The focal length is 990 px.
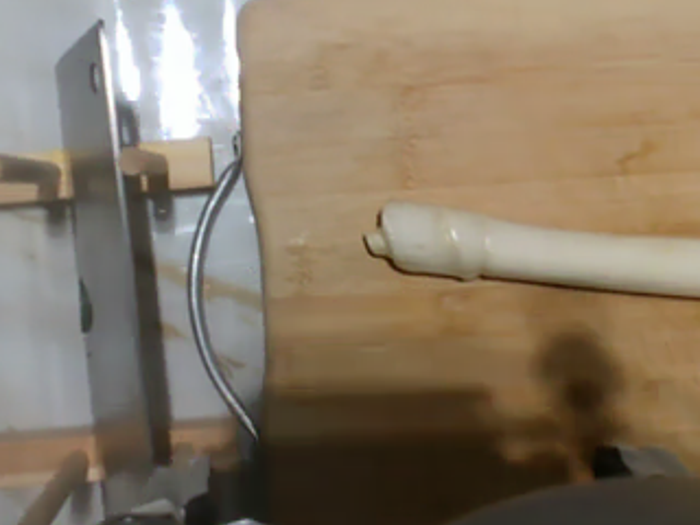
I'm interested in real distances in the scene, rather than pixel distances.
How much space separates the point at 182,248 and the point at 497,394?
0.139 meters

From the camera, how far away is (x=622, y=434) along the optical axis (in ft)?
1.344

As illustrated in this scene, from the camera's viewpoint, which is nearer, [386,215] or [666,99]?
[386,215]

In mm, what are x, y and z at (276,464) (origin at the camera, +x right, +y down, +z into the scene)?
(-29, 80, 394)

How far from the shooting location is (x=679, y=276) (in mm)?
392

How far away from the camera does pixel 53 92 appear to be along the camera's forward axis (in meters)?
0.393

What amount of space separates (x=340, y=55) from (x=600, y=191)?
0.376 feet

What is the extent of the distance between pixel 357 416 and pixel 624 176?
140mm

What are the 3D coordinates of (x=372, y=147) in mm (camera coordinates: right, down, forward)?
(9, -45, 391)

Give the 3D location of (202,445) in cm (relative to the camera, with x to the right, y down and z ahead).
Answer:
(-5.8, 7.3, 39.0)

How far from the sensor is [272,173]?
0.387 meters

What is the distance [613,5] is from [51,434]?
278 millimetres

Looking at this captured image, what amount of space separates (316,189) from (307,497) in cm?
12.2

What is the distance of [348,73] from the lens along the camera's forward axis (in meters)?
0.388

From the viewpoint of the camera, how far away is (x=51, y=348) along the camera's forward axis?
398 millimetres

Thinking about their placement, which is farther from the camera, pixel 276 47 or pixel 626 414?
pixel 626 414

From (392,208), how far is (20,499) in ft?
0.634

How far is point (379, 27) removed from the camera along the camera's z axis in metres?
0.388

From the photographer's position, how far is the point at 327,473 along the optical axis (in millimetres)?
396

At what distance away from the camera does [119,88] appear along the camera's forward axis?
0.396 meters
